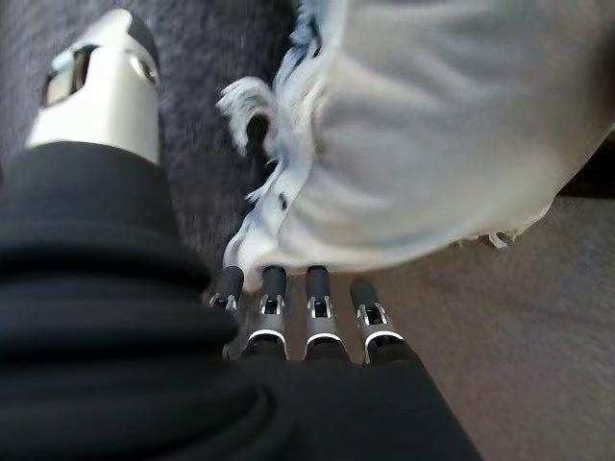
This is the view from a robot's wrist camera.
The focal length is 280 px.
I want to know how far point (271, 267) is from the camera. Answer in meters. 0.148 meters.
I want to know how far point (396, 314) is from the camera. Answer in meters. 0.471 meters.
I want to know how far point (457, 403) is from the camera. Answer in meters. 0.429 meters.
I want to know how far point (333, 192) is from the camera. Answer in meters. 0.130 meters.
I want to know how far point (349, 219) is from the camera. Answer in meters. 0.136 meters.
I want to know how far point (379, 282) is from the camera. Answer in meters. 0.480 meters.
